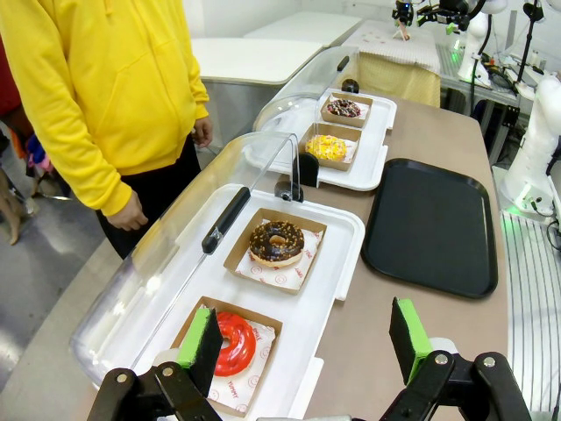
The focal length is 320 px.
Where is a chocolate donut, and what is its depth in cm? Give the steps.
Location: (277, 240)
Opposite edges: (250, 243), (303, 243)
Size in pixels = 303 - 250 = 53 px
Real size ≈ 8.9 cm
Depth = focal length * real size / size in pixels = 320 * 8.9 / 53 = 53.7 cm
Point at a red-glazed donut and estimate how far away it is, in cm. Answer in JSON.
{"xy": [234, 357], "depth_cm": 38.4}
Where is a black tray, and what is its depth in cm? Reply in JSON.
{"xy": [429, 231], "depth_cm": 57.0}
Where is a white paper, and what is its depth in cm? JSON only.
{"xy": [289, 276], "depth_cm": 50.7}
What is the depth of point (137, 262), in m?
0.477
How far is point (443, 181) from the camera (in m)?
0.675
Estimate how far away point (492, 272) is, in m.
0.491
